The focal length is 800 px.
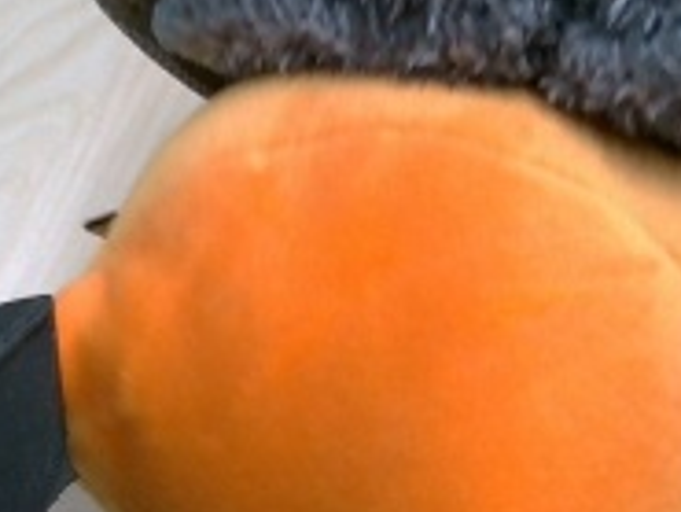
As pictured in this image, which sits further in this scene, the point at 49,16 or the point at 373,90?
the point at 49,16

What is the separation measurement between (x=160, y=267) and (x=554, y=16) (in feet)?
0.184

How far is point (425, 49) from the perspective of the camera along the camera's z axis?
0.098 meters

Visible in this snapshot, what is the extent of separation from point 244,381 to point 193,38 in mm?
46

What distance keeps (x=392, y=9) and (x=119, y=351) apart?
0.053 m

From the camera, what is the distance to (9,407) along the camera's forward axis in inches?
3.07

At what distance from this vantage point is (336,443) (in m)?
0.095

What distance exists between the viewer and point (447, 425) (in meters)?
0.094

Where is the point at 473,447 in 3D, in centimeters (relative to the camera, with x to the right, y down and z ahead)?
(1.6, 2.3, 9.3)

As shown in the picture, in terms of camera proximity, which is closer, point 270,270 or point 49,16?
point 270,270

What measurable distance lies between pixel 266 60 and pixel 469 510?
0.062 metres

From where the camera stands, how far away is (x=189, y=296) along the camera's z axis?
0.334 feet

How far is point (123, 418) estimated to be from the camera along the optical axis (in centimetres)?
9.2

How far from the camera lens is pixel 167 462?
0.336ft

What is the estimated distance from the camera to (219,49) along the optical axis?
107 millimetres

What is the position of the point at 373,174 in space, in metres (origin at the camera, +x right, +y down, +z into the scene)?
(0.004, -0.010, 0.097)

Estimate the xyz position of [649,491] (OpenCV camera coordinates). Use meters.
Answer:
(0.033, 0.025, 0.084)

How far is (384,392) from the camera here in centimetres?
9.5

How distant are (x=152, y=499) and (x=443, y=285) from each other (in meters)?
0.047

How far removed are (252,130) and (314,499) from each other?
1.84 inches
